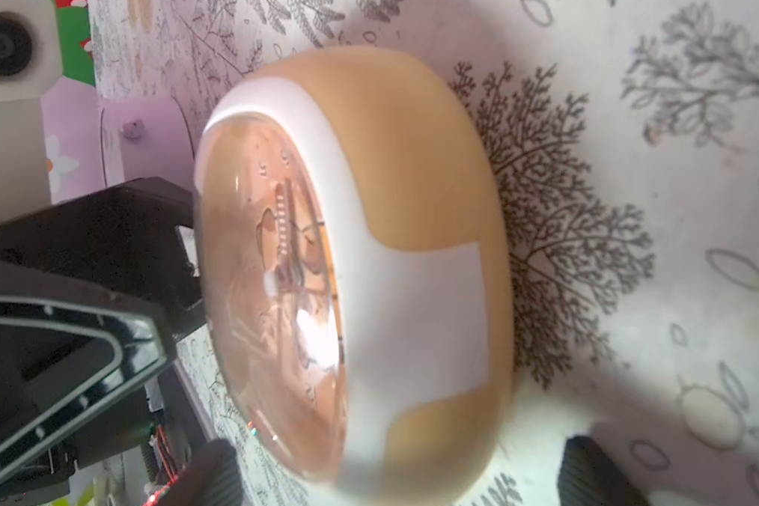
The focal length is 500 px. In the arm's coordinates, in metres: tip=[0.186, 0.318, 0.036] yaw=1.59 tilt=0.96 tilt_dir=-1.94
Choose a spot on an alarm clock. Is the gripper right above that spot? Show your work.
Alarm clock: pixel (352, 248)
Going straight down, the gripper lands at: (505, 417)
Offset right in the image ≈ 0.000 m
Offset up in the image ≈ 0.043 m
Image right, in the arm's axes = (cos(yaw), sin(yaw)) = (cos(1.59), sin(1.59)) = (-0.019, 1.000)
Image up, in the arm's axes = (-sin(yaw), cos(yaw)) = (-1.000, -0.019)
Move = offset right × image right + offset up × image up = 0.000 × (-0.019, 1.000) + 0.043 × (-1.000, -0.019) = (-0.043, -0.001) m
Goal = tip + move = (0.186, 0.318) + (-0.043, -0.001) = (0.143, 0.317) m
Length of the move = √((-0.043)² + (-0.001)²) = 0.043 m
Lined up (within 0.02 m)? 0.043 ≥ 0.02, so no
